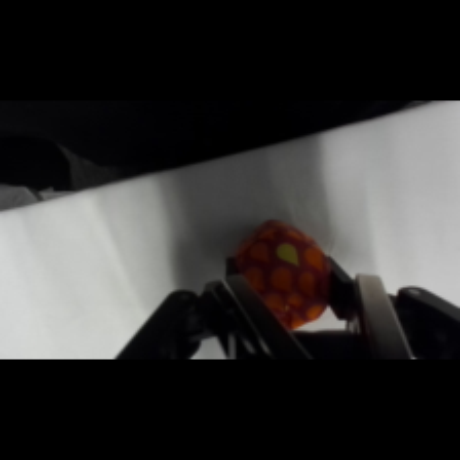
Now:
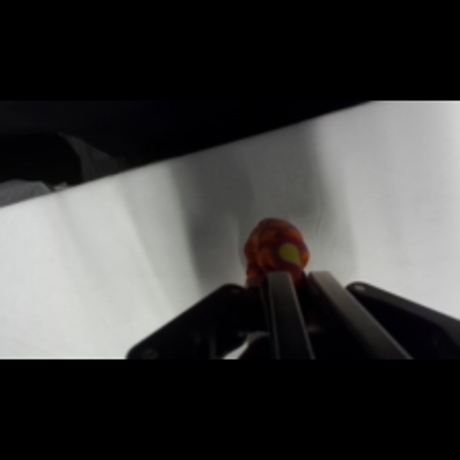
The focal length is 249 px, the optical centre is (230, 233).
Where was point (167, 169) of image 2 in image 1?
[155, 182]
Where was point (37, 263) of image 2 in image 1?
out of view
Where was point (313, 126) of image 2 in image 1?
[323, 138]
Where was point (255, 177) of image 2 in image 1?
[256, 194]
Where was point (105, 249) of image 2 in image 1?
[78, 273]
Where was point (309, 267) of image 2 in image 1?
hidden
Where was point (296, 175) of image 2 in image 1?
[303, 193]
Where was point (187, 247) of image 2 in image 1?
[176, 273]
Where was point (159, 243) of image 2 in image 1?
[142, 267]
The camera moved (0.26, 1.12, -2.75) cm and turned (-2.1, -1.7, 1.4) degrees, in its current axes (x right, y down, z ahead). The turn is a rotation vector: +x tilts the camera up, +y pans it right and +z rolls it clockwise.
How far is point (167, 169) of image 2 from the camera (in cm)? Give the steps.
Same point in image 1: (155, 182)
Lens distortion: small
Without the rotation = (155, 182) rotated by (2.1, 1.7, -1.4) degrees = (161, 175)
Disparity in x = 161 - 167 = -6 px, too small to triangulate
Depth ≈ 19.9 cm
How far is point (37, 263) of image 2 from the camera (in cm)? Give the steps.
Same point in image 1: out of view, so can't triangulate
Depth ≈ 21.2 cm
